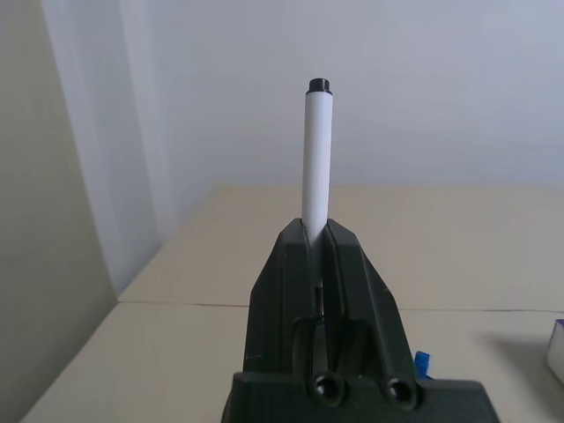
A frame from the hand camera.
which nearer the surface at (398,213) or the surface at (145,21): the surface at (398,213)
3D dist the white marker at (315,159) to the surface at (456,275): 53.2 cm
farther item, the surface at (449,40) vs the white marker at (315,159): the surface at (449,40)
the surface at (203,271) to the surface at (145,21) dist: 72.9 cm
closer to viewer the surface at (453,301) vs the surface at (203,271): the surface at (453,301)
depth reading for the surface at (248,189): 105.8 cm
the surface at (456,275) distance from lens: 56.8 cm
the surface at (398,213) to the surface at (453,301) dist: 32.7 cm
